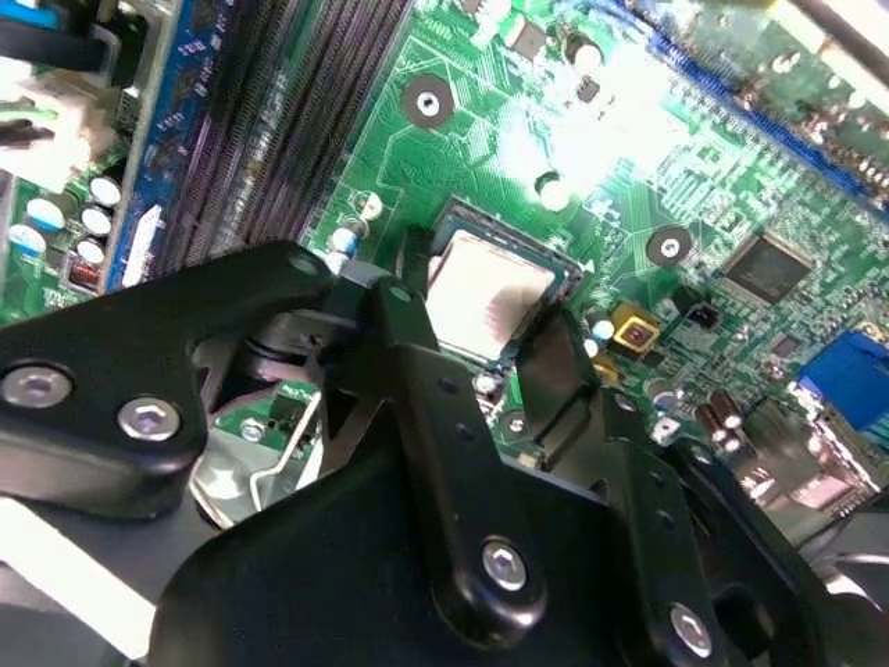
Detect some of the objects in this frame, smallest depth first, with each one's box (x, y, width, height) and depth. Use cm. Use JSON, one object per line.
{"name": "green circuit board", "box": [636, 0, 253, 203], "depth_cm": 6.9}
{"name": "green circuit board", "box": [303, 0, 586, 432], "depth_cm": 13.0}
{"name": "green circuit board", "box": [0, 179, 88, 145], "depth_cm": 15.2}

